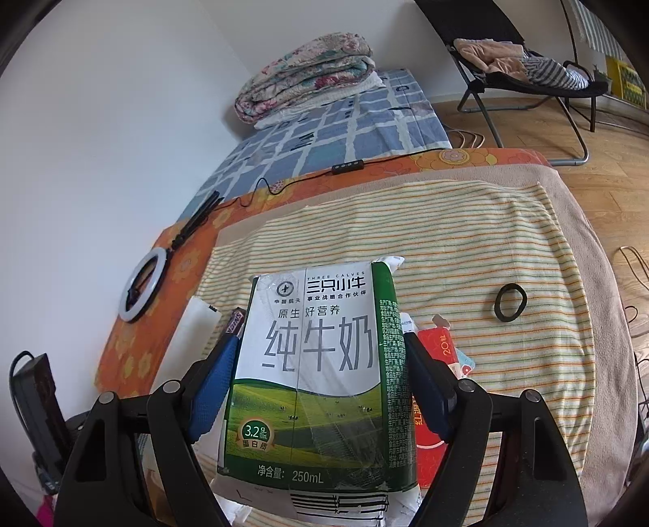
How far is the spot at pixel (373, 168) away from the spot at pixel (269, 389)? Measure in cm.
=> approx. 44.7 centimeters
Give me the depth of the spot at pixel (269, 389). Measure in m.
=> approx. 0.093 meters
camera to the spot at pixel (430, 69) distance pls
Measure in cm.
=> approx. 103.1 centimeters
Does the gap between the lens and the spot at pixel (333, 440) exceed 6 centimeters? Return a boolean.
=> true
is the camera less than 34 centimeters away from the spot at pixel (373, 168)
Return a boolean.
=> false
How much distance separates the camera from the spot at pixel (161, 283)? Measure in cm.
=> approx. 55.3 centimeters
